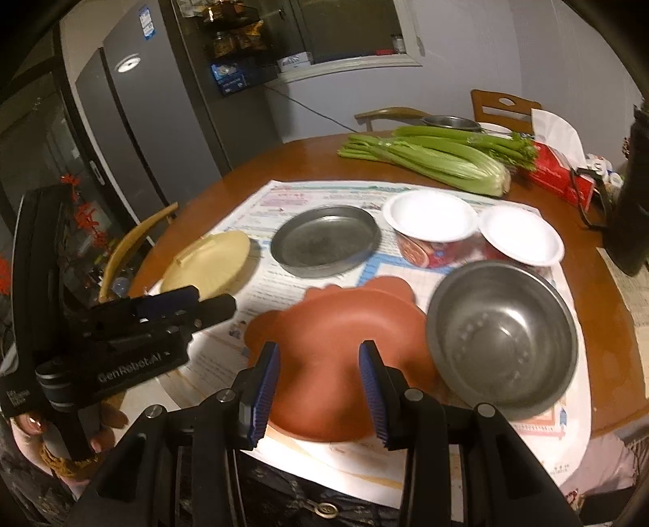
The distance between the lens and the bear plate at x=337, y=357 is 210 mm.
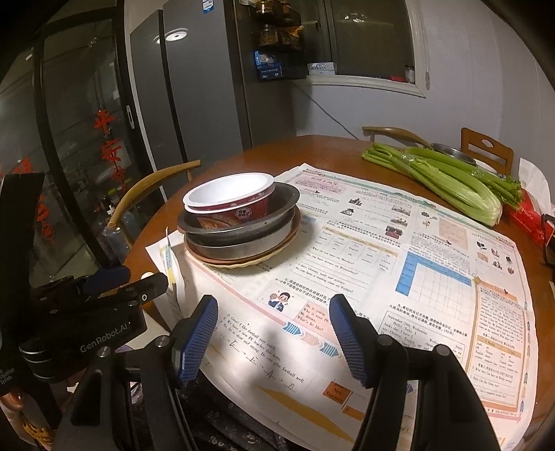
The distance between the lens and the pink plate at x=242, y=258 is 220 mm.
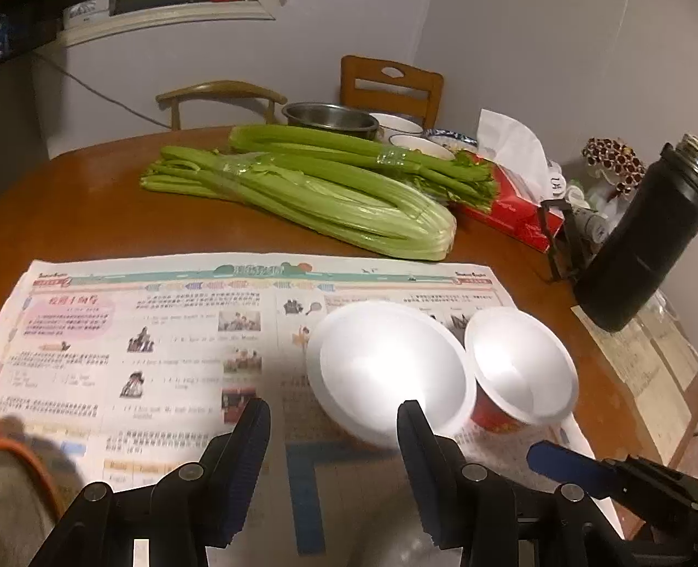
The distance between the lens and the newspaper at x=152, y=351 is 224 mm.
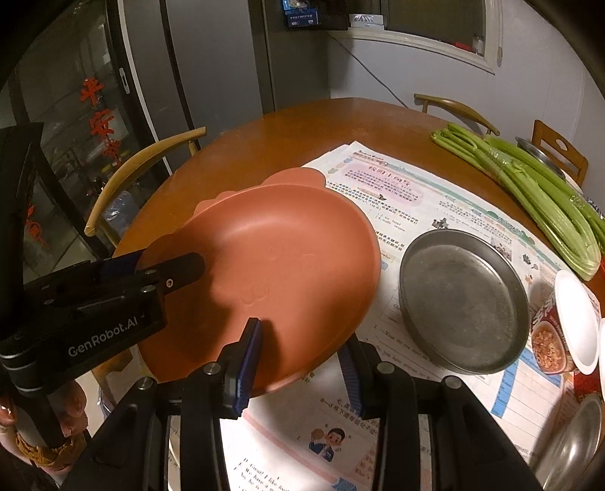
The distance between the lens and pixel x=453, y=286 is 172 mm.
